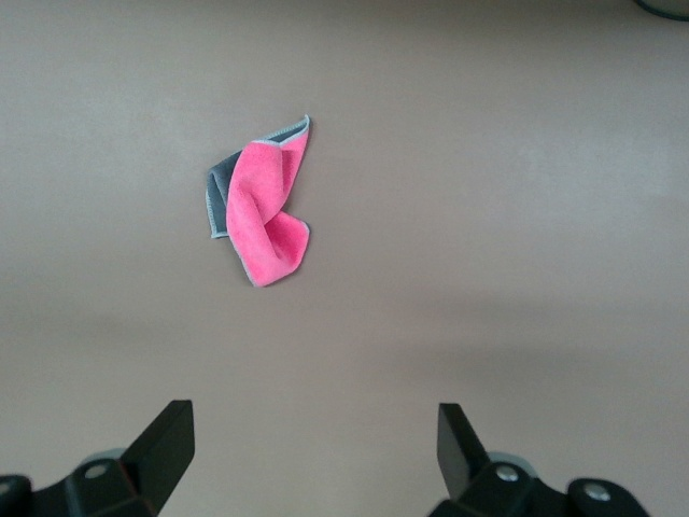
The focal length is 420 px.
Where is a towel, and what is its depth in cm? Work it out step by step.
Pixel: (250, 183)
Endpoints: (256, 285), (258, 140)
Span in pixels = sqrt((258 - 256)^2 + (285 - 140)^2) = 145 px
Real span: about 18.9 cm
Distance = focal length * real span / span in pixels = 420 * 18.9 / 145 = 54.7 cm
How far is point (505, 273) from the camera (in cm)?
57.8
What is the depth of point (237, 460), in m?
0.614
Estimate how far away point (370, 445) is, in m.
0.614
